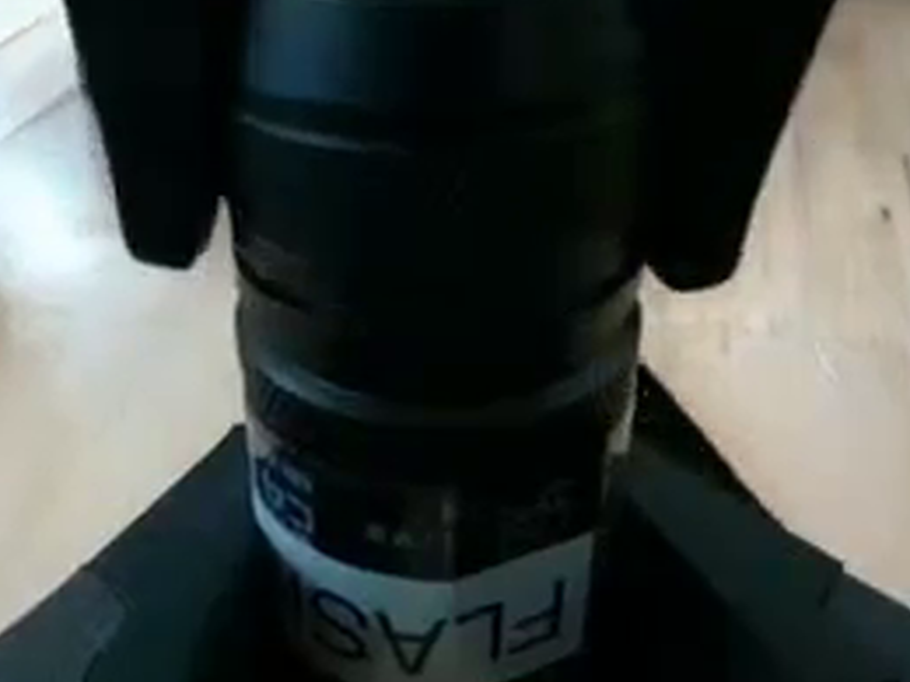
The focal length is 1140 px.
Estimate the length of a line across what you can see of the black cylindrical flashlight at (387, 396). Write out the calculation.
True size ≈ 2.5 cm
Endpoints: (250, 396), (631, 396)
Size in the image = 631 - 250 = 381 px
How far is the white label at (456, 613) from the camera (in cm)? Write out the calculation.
True size ≈ 2.1 cm
Endpoints: (288, 594), (583, 629)
Size in the image = √((583 - 288)² + (629 - 594)²) = 297 px
Distance = focal length × true size / size in the image = 1140 × 2.1 / 297 = 8.1 cm
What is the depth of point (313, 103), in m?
0.063
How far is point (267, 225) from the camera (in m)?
0.069
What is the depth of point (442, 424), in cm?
7.0
